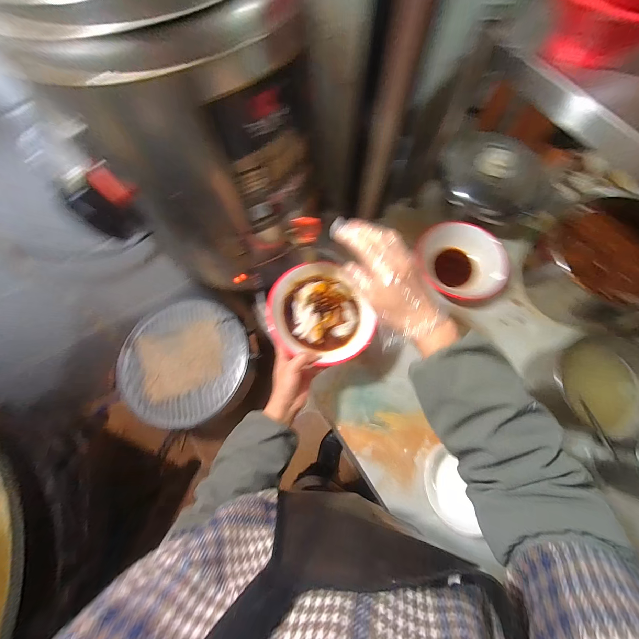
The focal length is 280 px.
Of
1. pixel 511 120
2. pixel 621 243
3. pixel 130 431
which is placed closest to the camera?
pixel 621 243

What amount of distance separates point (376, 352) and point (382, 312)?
0.325 m

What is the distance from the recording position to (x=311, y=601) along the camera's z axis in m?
0.214

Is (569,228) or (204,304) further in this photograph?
(204,304)

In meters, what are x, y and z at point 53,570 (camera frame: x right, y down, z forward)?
(-0.634, 0.599, 0.658)

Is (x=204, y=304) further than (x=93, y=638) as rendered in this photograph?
Yes

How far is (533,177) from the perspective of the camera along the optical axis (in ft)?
2.073

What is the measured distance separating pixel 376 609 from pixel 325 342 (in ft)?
1.193

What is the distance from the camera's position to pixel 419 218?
0.779 m

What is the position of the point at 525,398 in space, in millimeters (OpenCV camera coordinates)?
(212, 81, 284)

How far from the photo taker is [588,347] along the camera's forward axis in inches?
24.20

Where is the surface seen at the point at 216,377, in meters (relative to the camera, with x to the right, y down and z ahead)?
(-0.368, 0.206, 0.986)

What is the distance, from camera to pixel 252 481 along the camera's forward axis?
0.396m

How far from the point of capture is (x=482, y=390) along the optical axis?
288mm

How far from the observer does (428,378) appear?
307mm

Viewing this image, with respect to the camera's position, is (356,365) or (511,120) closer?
(356,365)

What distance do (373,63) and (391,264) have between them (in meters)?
0.332

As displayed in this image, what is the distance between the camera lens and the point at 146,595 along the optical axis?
198mm

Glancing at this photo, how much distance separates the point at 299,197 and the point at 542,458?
45.0cm

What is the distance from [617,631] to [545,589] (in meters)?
0.040

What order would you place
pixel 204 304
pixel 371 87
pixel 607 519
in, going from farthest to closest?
pixel 204 304 > pixel 371 87 > pixel 607 519

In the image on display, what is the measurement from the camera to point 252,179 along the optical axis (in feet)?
1.148

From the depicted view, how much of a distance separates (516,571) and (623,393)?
558 mm
